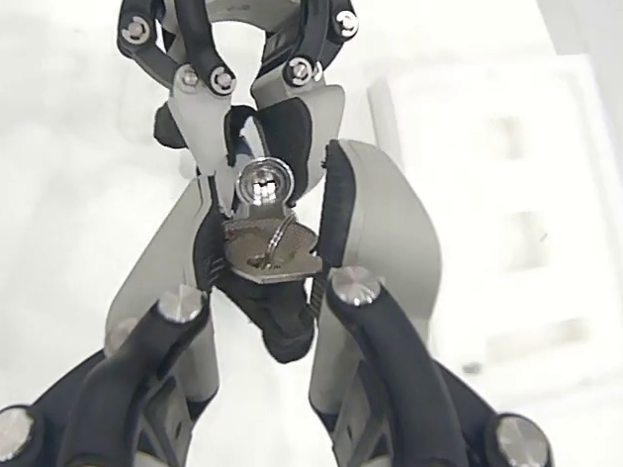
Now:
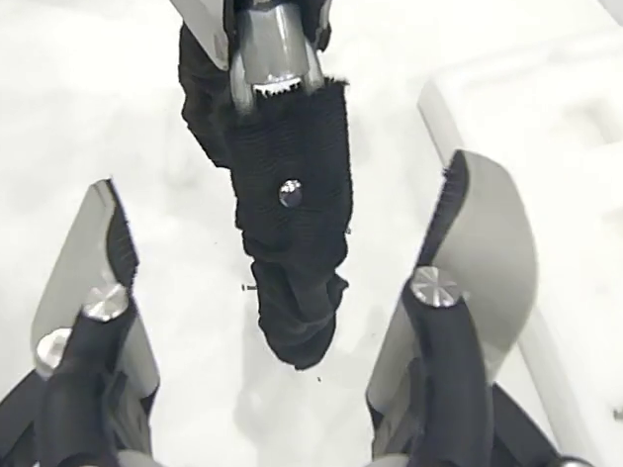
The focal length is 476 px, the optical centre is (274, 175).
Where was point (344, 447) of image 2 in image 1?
[265, 373]
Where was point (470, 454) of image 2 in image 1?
on the gripper
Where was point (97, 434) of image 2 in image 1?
on the gripper
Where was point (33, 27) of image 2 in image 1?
out of view
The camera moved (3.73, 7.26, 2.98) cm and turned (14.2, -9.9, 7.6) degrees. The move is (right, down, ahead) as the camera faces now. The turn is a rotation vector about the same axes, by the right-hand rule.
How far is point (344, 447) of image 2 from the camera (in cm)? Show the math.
In image 1: (265, 373)
Lens distortion: too large to triangulate
Depth ≈ 30.2 cm
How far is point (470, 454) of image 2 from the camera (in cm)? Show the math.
In image 1: it moves with the camera, so can't triangulate
Depth ≈ 6.4 cm
